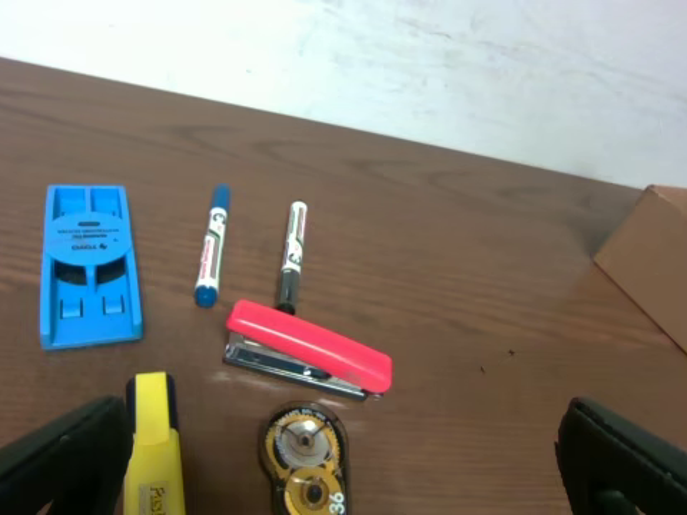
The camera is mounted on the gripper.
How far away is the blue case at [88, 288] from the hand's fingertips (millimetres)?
Approx. 245 mm
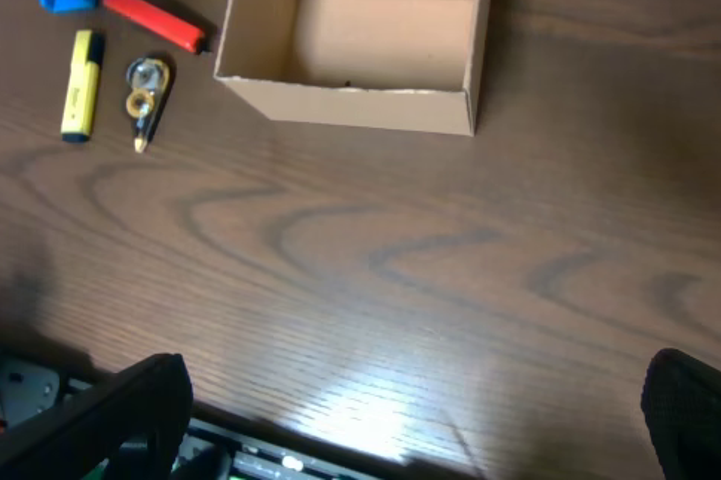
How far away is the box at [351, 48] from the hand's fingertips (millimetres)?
Approx. 406 mm
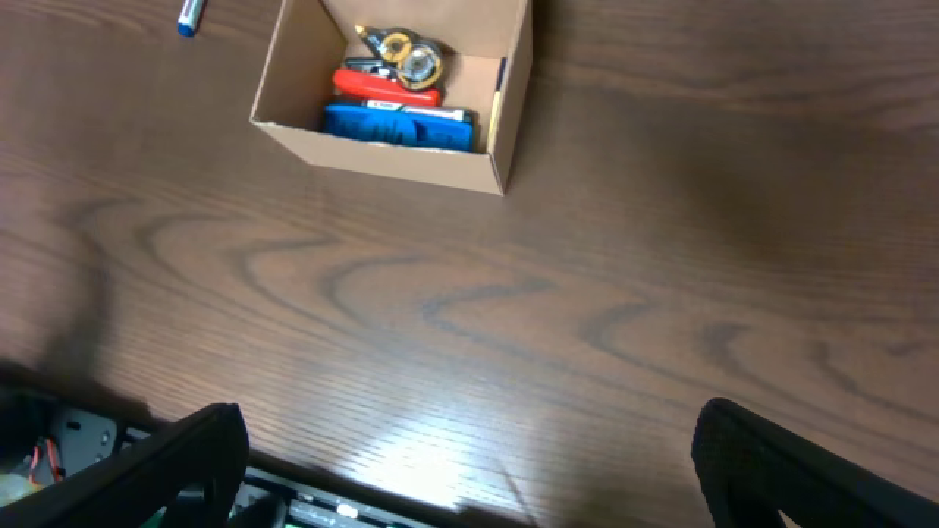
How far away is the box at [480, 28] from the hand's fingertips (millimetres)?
Approx. 392 mm
